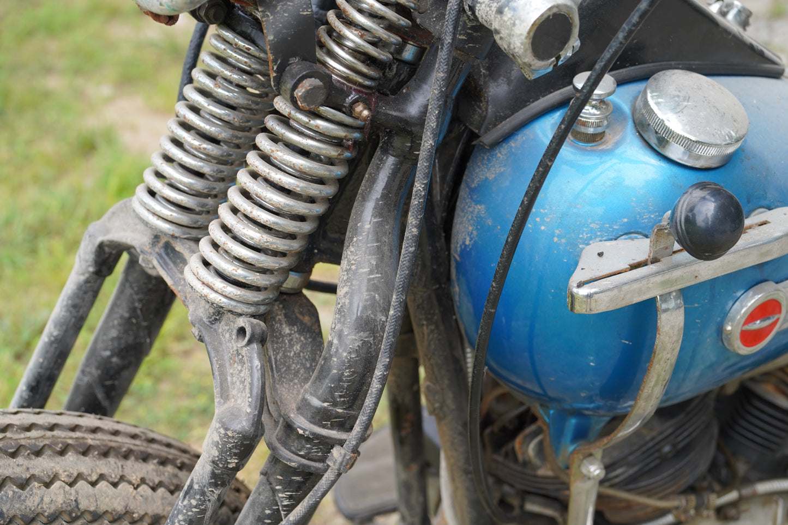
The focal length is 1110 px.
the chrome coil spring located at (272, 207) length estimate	176 mm
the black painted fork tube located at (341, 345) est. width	40 mm
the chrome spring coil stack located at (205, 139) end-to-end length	174 mm
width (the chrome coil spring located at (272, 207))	70 mm
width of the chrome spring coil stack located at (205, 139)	70 mm
